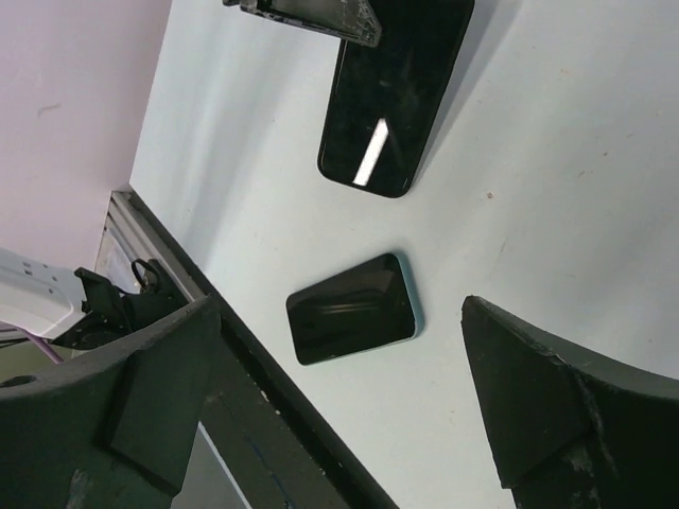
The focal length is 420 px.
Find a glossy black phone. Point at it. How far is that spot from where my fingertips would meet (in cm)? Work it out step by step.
Where the fingertips would meet: pixel (340, 304), depth: about 14.9 cm
Glossy black phone: pixel (389, 85), depth: about 29.5 cm
Ahead = object depth - fingertip depth = 29.5 - 14.9 = 14.6 cm
Right of the fingertips: about 3.4 cm
Down from the fingertips: about -14.0 cm
Straight-line distance = sqrt(ahead^2 + right^2 + down^2) = sqrt(14.6^2 + 3.4^2 + (-14.0)^2) = 20.5 cm
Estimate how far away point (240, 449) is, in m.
0.468
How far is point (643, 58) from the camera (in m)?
0.227
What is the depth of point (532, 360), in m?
0.094
